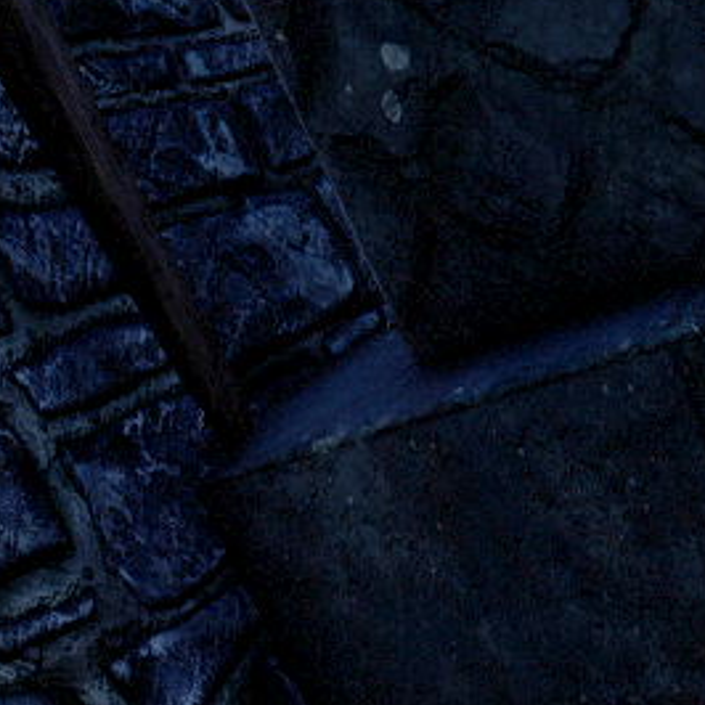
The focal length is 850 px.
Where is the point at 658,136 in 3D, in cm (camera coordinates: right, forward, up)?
(47, 125, 34)

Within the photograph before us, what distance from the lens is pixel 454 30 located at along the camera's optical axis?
4.42 ft

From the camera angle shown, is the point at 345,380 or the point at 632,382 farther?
the point at 345,380

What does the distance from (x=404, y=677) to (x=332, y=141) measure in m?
0.96

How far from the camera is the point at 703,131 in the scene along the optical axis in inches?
47.6

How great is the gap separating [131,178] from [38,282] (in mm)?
422

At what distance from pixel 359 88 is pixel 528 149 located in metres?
0.33

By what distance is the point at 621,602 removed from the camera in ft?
4.11

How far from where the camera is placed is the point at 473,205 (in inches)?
56.8

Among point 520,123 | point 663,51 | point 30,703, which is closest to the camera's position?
point 663,51

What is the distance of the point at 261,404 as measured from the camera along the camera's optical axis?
6.96 feet

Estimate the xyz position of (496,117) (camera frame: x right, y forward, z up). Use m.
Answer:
(0.24, 1.36, 0.39)

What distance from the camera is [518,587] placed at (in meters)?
1.34

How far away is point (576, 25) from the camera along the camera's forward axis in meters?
1.25

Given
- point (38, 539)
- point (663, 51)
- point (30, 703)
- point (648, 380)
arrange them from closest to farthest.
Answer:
point (648, 380) → point (663, 51) → point (38, 539) → point (30, 703)

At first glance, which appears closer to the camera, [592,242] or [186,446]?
[592,242]

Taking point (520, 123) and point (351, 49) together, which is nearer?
point (520, 123)

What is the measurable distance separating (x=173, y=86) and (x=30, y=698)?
144cm

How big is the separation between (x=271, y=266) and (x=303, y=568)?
970 mm

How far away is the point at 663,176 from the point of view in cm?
126

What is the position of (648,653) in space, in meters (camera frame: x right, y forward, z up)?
(0.45, 1.26, -0.45)

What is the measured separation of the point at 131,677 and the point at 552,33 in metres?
1.25

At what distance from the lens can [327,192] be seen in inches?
102
